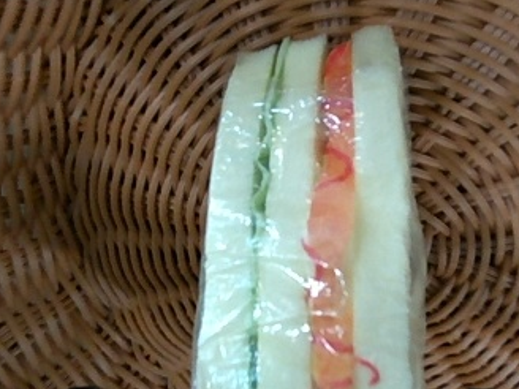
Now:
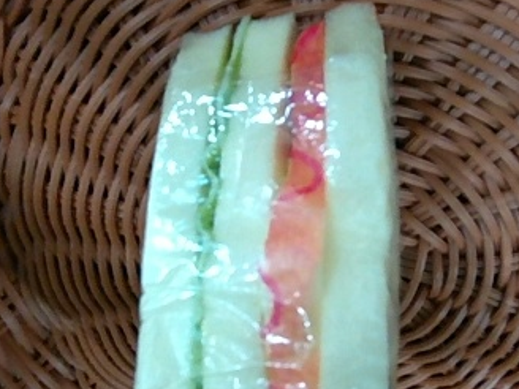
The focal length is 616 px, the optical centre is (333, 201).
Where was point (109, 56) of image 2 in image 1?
[163, 73]
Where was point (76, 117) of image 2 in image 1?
[135, 125]
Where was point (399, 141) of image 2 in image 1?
[411, 136]
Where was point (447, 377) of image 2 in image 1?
[453, 346]
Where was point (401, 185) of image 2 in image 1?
[412, 175]
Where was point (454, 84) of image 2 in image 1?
[451, 92]
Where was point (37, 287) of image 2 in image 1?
[99, 270]
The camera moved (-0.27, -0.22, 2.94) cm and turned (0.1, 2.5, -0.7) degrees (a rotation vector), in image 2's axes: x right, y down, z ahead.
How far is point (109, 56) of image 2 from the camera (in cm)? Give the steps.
In image 1: (163, 73)
Lens distortion: small
With the camera's turn undone = (163, 73) rotated by (-0.1, -2.5, 0.7) degrees = (135, 70)
Parallax in x = 135 - 109 = 26 px
Pixels from centre = 135 - 333 = -198 px
Depth = (focal length * move right - pixels from centre * move ahead) / parallax = (616 * (-0.27) - (-198) * 2.94) / 26 = (-166.32 - (-582.12)) / 26 = 415.8 / 26 = 16.0 cm
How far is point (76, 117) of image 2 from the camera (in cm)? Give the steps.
In image 1: (135, 125)
Lens distortion: small
With the camera's turn undone = (135, 125) rotated by (-0.1, -2.5, 0.7) degrees = (106, 122)
Parallax in x = 106 - 76 = 30 px
Pixels from centre = 106 - 333 = -227 px
Depth = (focal length * move right - pixels from centre * move ahead) / parallax = (616 * (-0.27) - (-227) * 2.94) / 30 = (-166.32 - (-667.38)) / 30 = 501.06 / 30 = 16.7 cm
